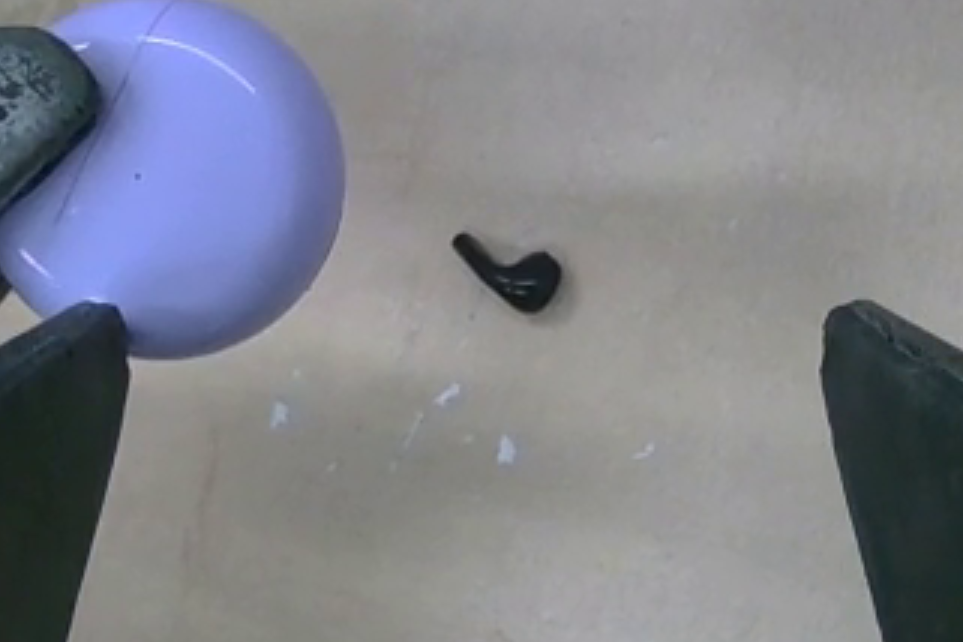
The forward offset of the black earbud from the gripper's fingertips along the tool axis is 0.090 metres.
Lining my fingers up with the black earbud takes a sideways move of 0.012 metres to the right.
